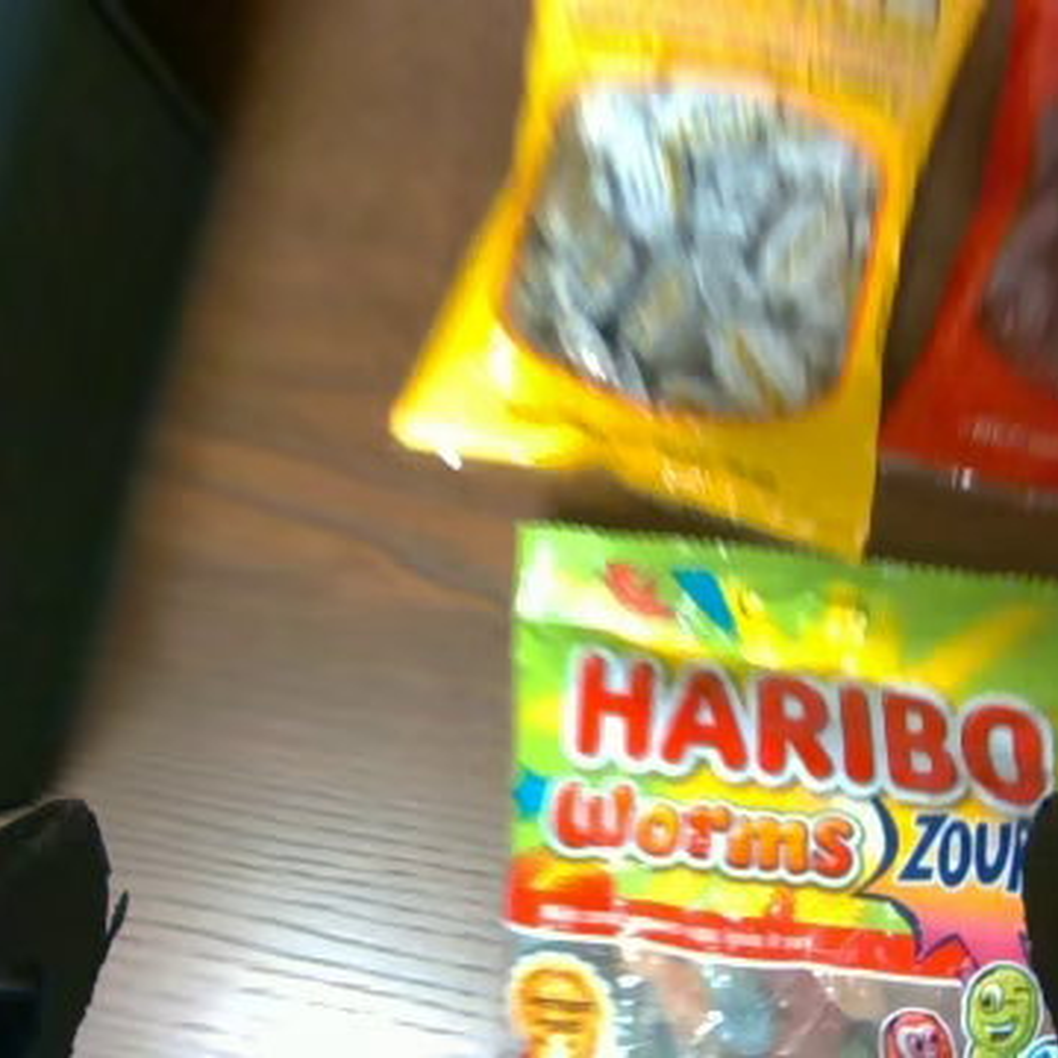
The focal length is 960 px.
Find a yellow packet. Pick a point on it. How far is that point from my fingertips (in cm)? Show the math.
Where the fingertips would meet: at (547, 874), depth: about 9.5 cm
Yellow packet: at (659, 333), depth: about 21.7 cm
Forward = object depth - fingertip depth = 21.7 - 9.5 = 12.2 cm
Right of the fingertips: about 2.5 cm
Down from the fingertips: about -7.8 cm
Total distance = sqrt(forward^2 + right^2 + down^2) = sqrt(12.2^2 + 2.5^2 + (-7.8)^2) = 14.7 cm
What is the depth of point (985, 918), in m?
0.200
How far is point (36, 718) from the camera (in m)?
0.224
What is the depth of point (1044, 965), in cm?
9.2
